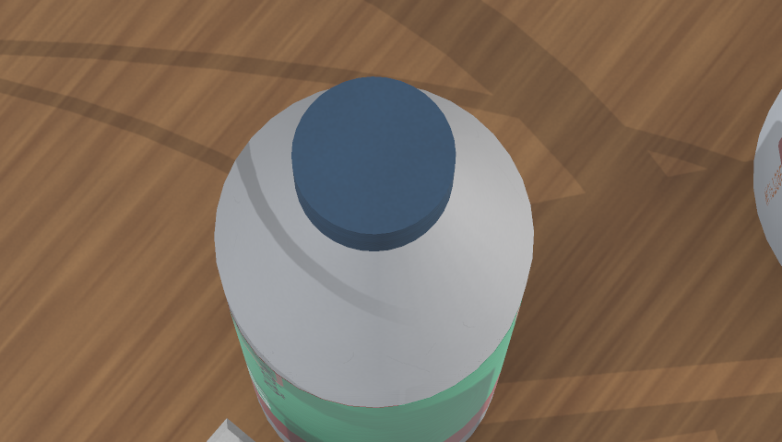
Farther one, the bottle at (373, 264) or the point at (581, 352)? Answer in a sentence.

It would be the point at (581, 352).

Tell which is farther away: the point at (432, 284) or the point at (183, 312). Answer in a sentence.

The point at (183, 312), it's more distant.

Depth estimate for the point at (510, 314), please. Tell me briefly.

Maybe 0.441 m.

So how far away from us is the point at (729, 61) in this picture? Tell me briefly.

Close to 0.597 m.

